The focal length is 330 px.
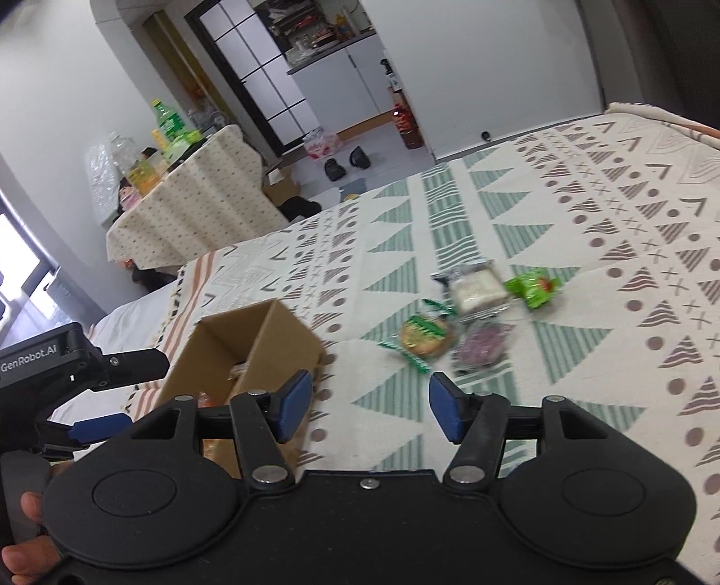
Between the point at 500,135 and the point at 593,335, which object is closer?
the point at 593,335

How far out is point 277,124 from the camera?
2.968 metres

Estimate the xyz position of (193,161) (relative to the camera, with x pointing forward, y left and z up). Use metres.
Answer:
(0.780, 0.482, 0.369)

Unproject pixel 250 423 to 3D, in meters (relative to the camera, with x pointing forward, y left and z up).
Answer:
(0.075, 0.029, -0.031)

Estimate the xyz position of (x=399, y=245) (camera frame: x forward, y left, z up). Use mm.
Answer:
(474, -43, 72)

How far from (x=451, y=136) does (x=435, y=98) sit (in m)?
0.210

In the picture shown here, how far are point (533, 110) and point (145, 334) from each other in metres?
1.742

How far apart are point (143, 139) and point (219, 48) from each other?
183.9cm

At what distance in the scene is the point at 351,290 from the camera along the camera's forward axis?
17.65 inches

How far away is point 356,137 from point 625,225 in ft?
8.195

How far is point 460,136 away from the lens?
1.435 meters

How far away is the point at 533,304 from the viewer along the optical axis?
0.276m

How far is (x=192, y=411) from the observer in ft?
0.252

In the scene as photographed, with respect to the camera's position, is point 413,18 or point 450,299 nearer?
point 450,299

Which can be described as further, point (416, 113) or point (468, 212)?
point (416, 113)

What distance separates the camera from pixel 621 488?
4.2cm

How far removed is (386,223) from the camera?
21.01 inches

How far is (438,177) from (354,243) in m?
0.196

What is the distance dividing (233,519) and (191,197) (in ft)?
3.133

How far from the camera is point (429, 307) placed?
1.198 ft

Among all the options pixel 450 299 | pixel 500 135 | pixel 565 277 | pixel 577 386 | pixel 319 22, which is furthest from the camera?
pixel 319 22

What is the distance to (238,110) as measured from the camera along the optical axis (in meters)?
2.796

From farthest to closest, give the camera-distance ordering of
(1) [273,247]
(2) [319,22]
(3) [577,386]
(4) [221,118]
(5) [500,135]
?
(4) [221,118]
(2) [319,22]
(5) [500,135]
(1) [273,247]
(3) [577,386]
